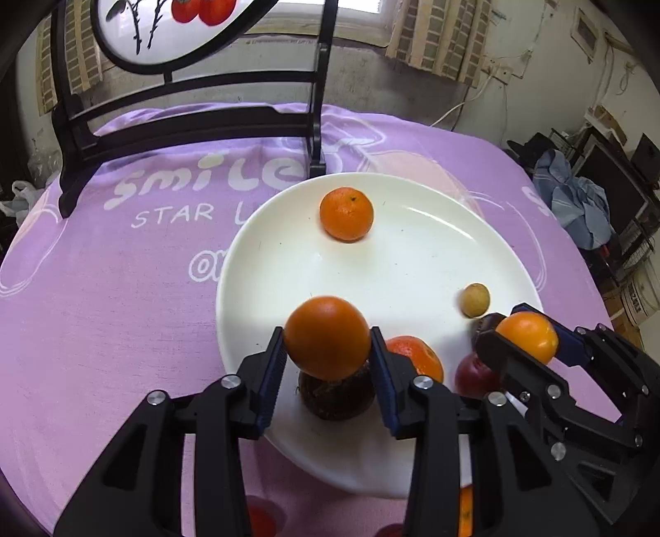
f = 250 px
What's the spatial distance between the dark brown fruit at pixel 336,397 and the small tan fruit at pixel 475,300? 12.6cm
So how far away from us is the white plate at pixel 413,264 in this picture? 20.5cm
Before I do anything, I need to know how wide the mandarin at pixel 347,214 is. 4.4cm
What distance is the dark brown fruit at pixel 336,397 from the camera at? 11.8cm
